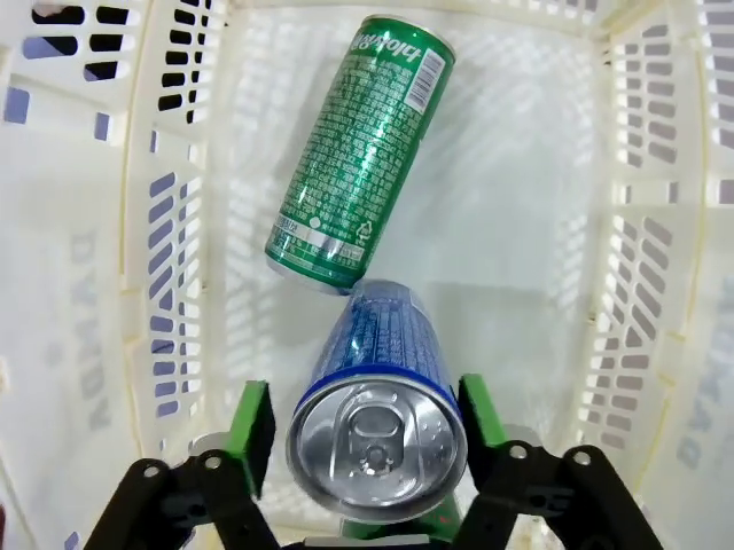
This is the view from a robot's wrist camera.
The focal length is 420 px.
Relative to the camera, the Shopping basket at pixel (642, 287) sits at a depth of 176 millimeters.
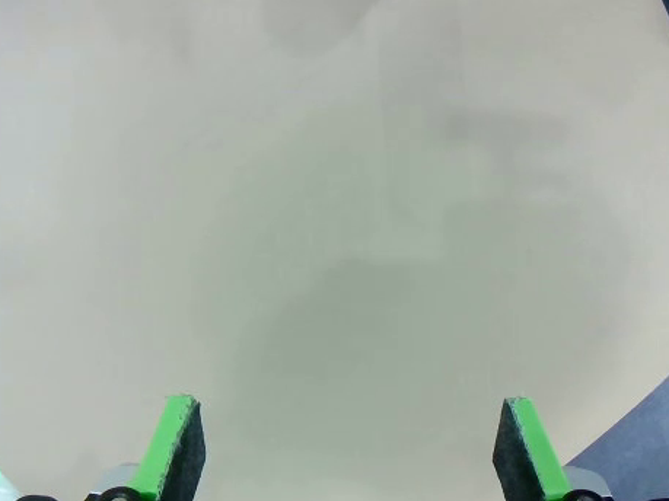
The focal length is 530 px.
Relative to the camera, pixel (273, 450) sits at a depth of 326 millimeters.
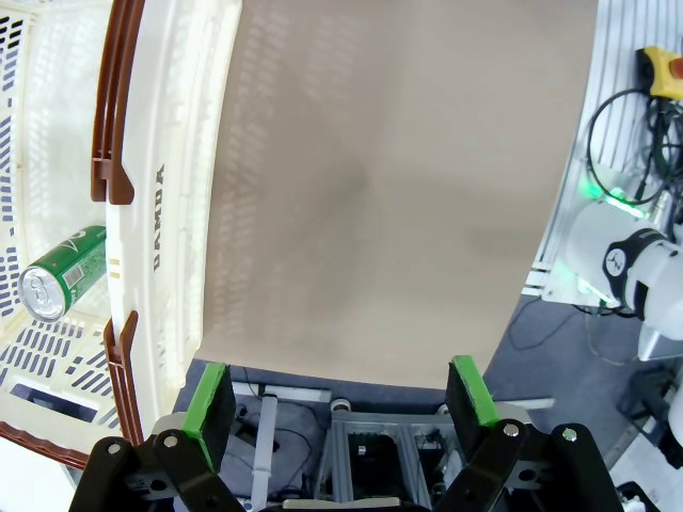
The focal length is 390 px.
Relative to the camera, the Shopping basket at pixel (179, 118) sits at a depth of 227 millimeters.
